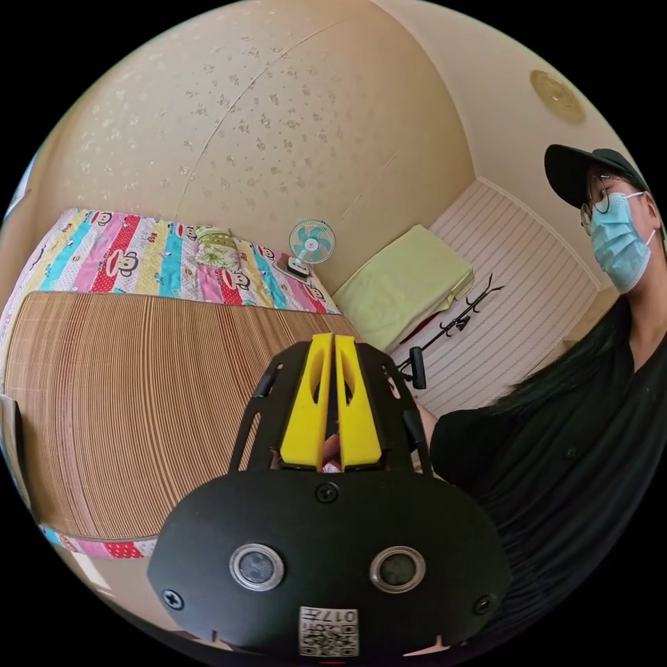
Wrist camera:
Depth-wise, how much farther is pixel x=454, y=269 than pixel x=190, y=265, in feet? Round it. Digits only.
4
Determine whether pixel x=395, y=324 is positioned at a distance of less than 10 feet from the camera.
Yes
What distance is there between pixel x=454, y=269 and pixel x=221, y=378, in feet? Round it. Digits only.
9
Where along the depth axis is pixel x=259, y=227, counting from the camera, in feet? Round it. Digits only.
5
